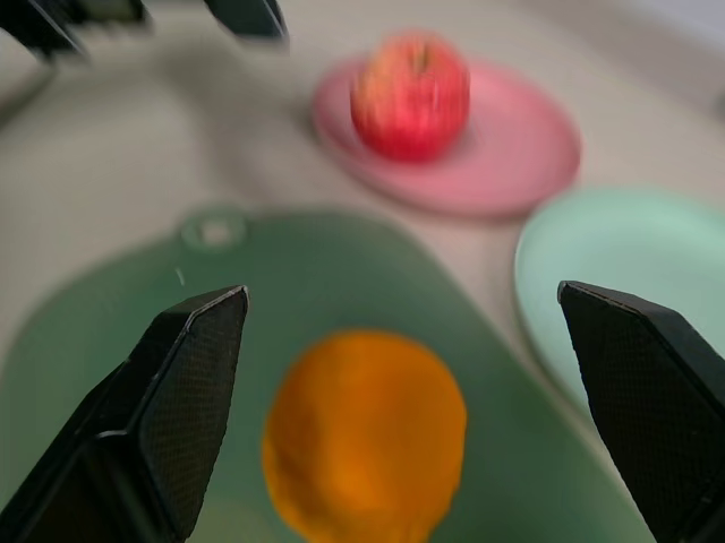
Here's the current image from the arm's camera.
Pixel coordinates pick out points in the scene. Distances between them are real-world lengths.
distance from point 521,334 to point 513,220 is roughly 88 mm
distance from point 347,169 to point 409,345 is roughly 173 mm
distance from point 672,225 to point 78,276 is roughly 363 mm
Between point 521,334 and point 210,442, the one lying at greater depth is point 521,334.
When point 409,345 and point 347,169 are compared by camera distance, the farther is point 347,169.
